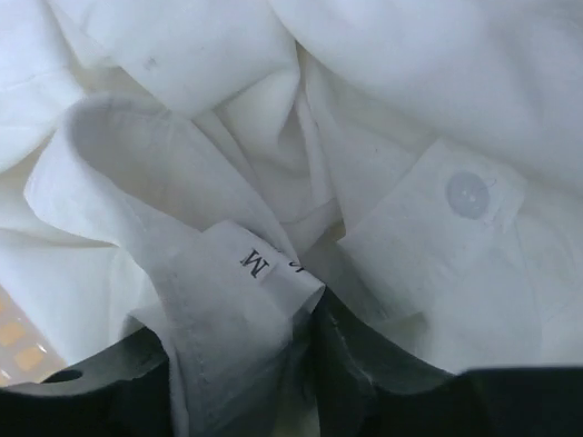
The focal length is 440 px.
1. What's the camera depth reading for the spot at <474, 261>? A rough figure will do.
about 14 cm
2. Report the depth value at the white shirt near <453, 78>. A rough figure will do.
about 13 cm
3. Can you tell how far the spot at <442, 350> is from the camera? A rough figure will do.
about 14 cm
4. For the log: distance between the white shirt near <453, 78> and the spot at <571, 17>? A rough figure will do.
about 4 cm
5. Find the depth of the spot at <230, 187>. A rough figure will do.
about 12 cm
